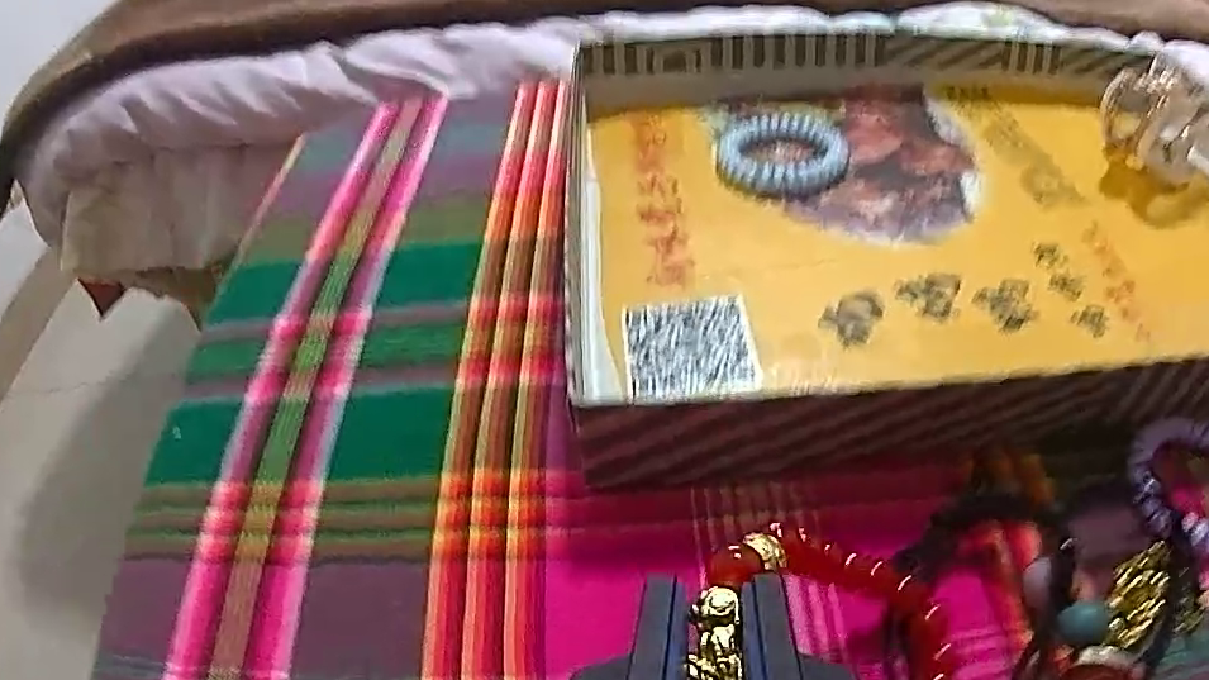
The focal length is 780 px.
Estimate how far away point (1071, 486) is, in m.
0.209
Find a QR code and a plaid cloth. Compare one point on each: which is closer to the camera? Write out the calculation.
QR code: pixel (689, 351), depth ~ 24.1 cm
Plaid cloth: pixel (372, 569), depth ~ 18.8 cm
Depths: 18.8 < 24.1
Closer to the camera: plaid cloth
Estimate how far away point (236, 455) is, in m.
0.211
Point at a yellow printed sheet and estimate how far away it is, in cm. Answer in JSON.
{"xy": [977, 243], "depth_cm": 27.8}
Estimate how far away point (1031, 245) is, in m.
0.279
